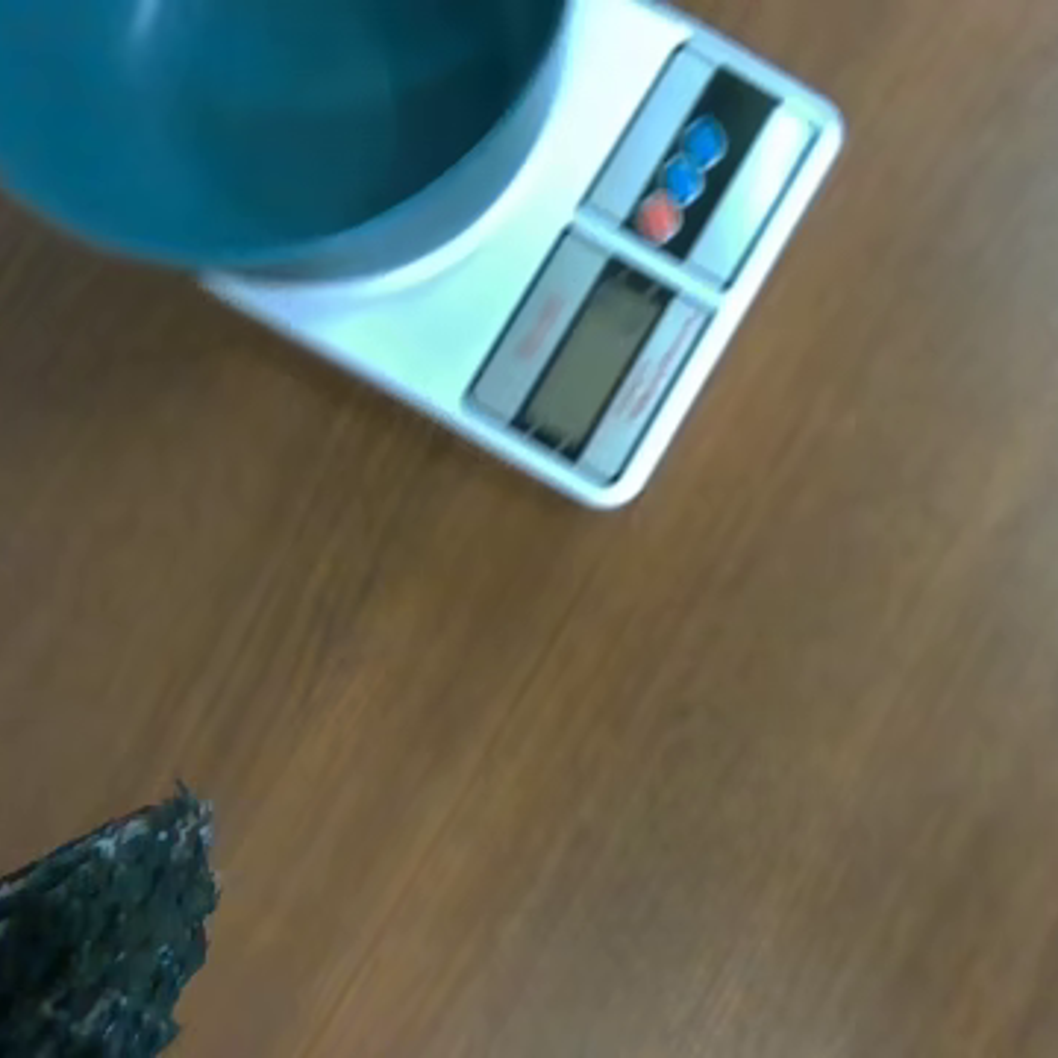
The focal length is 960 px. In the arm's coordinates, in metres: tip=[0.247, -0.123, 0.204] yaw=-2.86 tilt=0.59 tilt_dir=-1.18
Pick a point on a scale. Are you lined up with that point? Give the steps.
Scale: pixel (545, 336)
Where the gripper would land: (711, 720)
Gap right in the image: about -0.053 m
Gap up in the image: about 0.120 m
Image right, in the arm's axes = (cos(yaw), sin(yaw)) = (cos(-2.86), sin(-2.86)) = (-0.961, -0.278)
Image up, in the arm's axes = (-sin(yaw), cos(yaw)) = (0.278, -0.961)
Move = gap right * image right + gap up * image up = -0.053 * (-0.961, -0.278) + 0.120 * (0.278, -0.961) = (0.084, -0.101) m
Goal = tip + move = (0.247, -0.123) + (0.084, -0.101) = (0.331, -0.224) m
Distance to move = sqrt(0.084^2 + (-0.101)^2) = 0.131 m
Lined up (within 0.02 m)? 0.131 >= 0.02, so no
